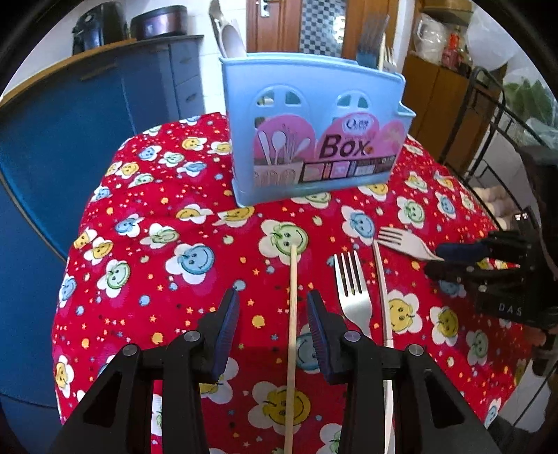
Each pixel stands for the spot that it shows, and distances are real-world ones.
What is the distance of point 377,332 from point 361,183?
0.509ft

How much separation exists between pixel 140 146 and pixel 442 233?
1.513 feet

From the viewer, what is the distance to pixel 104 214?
0.201 metres

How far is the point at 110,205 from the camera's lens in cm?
20.9

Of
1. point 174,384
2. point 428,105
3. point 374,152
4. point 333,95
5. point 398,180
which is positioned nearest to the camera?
point 174,384

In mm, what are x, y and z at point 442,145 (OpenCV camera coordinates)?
(724, -407, 654)

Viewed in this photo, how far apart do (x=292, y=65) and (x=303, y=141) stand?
0.211 feet

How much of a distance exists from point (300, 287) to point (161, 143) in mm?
309

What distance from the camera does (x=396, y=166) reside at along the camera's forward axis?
0.909 ft

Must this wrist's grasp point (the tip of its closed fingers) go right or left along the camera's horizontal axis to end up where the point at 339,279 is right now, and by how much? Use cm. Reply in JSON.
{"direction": "right", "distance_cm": 4.9}

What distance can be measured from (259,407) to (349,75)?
23.2 cm

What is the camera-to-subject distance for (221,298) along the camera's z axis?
149mm

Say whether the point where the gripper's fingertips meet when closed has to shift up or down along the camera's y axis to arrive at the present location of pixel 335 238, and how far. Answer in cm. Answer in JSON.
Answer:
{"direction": "up", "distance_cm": 3.5}

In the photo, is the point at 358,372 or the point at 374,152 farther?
the point at 374,152

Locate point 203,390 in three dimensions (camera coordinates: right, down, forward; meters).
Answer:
(-0.045, 0.095, 0.106)

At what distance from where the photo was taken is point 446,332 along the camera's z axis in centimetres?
12.5

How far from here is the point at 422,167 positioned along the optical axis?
27.7cm

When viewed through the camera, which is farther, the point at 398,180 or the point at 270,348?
the point at 398,180

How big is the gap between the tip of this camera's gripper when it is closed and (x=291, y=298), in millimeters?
21

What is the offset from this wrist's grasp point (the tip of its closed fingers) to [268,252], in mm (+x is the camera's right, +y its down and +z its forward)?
(-5, -25, 34)

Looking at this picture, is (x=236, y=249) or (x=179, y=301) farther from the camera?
(x=236, y=249)

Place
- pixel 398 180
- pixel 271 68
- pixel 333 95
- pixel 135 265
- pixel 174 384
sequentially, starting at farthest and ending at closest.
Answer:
pixel 398 180, pixel 135 265, pixel 333 95, pixel 271 68, pixel 174 384

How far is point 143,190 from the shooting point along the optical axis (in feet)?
0.734

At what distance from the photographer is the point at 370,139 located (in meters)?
0.170

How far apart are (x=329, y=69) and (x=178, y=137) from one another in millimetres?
273

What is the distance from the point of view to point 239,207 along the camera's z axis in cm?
21.5

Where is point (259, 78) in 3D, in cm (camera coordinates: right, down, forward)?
(-1.0, -10.6, 11.4)
